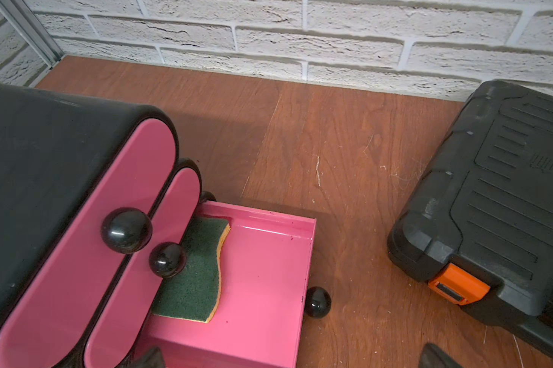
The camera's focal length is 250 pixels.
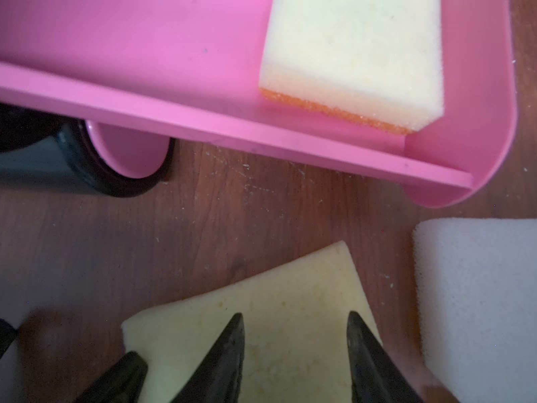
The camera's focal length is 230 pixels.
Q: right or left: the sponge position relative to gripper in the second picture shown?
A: right
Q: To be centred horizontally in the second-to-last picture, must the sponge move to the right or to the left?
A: right
